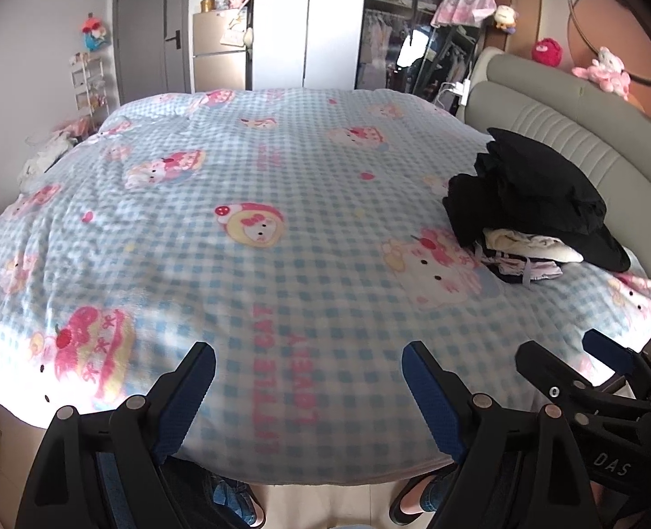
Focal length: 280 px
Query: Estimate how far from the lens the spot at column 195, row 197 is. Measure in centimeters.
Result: 51.3 centimeters
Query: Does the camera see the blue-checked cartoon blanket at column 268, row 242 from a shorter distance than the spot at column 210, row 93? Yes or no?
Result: yes
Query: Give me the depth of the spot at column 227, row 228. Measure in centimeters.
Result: 44.6 centimeters
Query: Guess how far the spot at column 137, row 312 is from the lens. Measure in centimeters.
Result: 28.8 centimeters
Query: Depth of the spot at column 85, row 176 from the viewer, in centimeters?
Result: 56.1 centimeters
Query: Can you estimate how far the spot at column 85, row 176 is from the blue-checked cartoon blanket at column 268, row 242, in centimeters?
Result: 67.0 centimeters
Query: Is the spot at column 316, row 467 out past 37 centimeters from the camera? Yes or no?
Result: no
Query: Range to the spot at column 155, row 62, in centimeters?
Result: 185.2 centimeters
